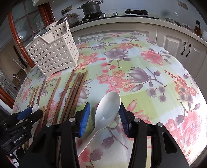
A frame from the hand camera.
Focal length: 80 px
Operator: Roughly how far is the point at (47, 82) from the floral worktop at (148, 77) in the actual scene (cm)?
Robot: 30.7
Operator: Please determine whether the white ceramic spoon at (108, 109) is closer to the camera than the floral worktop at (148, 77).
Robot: yes
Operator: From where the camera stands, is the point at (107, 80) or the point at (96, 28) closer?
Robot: point at (107, 80)
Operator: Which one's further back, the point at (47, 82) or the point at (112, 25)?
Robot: point at (112, 25)
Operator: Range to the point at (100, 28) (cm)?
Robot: 51.8
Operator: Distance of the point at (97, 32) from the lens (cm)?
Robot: 55.1
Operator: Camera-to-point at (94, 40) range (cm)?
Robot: 37.1
